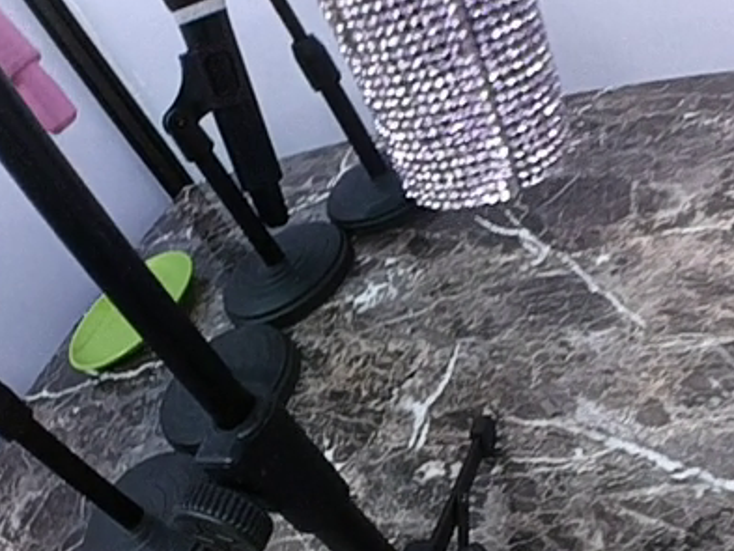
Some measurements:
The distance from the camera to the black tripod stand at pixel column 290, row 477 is six inches.
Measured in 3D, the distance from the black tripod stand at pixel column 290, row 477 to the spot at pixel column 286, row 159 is twenty-three inches.
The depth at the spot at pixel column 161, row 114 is thirty-one inches.
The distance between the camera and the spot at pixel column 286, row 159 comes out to twenty-eight inches.
